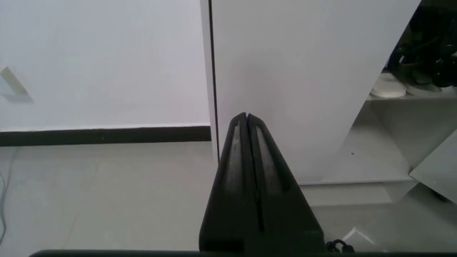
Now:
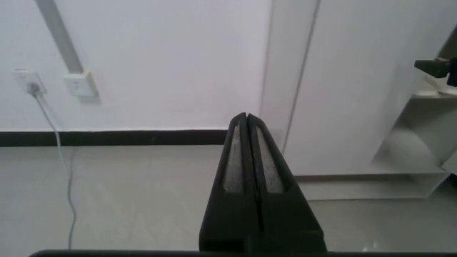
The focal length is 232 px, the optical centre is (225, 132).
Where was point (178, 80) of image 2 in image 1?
[110, 75]
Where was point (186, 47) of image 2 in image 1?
[109, 37]
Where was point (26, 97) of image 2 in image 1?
out of view
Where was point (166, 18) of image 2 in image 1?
[76, 3]
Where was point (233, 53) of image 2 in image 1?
[167, 43]
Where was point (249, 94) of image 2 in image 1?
[196, 89]
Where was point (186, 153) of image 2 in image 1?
[135, 154]
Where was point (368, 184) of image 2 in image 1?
[335, 190]
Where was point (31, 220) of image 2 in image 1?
out of view
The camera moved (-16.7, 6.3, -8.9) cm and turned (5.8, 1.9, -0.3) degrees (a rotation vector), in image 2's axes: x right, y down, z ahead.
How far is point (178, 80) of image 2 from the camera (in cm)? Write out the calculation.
Match in image 1: (110, 75)
Lens distortion: small
With the camera's turn undone = (110, 75) rotated by (-5.8, -1.9, 0.3) degrees = (103, 98)
Parallax in x = 103 - 178 = -75 px
Pixels from centre = 103 - 225 = -122 px
Depth = (focal length * move right - pixels from centre * move ahead) / parallax = (232 * (-16.7) - (-122) * (-8.9)) / (-75) = (-3874.4 - 1085.8) / (-75) = -4960.2 / (-75) = 66.1 cm
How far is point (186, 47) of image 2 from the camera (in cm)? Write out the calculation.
Match in image 1: (109, 37)
Lens distortion: small
With the camera's turn undone = (109, 37) rotated by (-5.8, -1.9, 0.3) degrees = (104, 61)
Parallax in x = 104 - 186 = -82 px
Pixels from centre = 104 - 225 = -121 px
Depth = (focal length * move right - pixels from centre * move ahead) / parallax = (232 * (-16.7) - (-121) * (-8.9)) / (-82) = (-3874.4 - 1076.9) / (-82) = -4951.3 / (-82) = 60.4 cm
